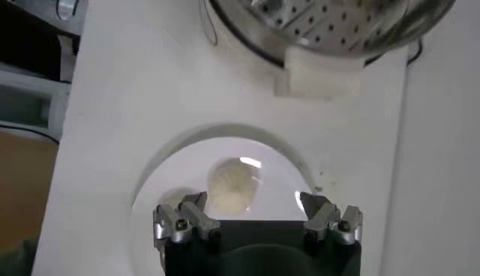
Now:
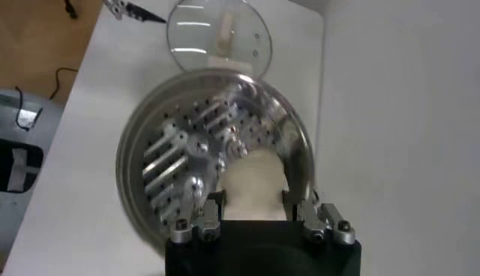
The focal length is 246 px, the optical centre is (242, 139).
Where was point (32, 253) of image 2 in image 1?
[93, 91]
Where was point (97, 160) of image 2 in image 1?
out of view
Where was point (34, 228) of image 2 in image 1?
[91, 64]
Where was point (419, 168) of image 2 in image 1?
out of view
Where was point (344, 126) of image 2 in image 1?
out of view
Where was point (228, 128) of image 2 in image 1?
out of view
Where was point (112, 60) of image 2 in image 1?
out of view
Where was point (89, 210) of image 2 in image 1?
[147, 49]
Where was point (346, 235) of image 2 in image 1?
on the gripper
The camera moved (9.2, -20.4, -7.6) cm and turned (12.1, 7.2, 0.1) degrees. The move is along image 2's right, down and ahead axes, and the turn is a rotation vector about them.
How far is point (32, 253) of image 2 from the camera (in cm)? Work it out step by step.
In image 1: (93, 91)
Lens distortion: small
With the camera's turn undone = (93, 91) rotated by (-12.1, -7.2, -0.1) degrees = (50, 142)
Disparity in y = 142 - 253 = -111 px
Pixels from centre = 142 - 139 = 3 px
Depth = (focal length * move down - pixels from centre * move ahead) / disparity = (246 * (-20.4) - 3 * (-7.6)) / (-111) = (-5018.4 - (-22.8)) / (-111) = -4995.6 / (-111) = 45.0 cm
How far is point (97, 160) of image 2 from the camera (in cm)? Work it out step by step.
In image 1: out of view, so can't triangulate
Depth by eye: about 50.9 cm
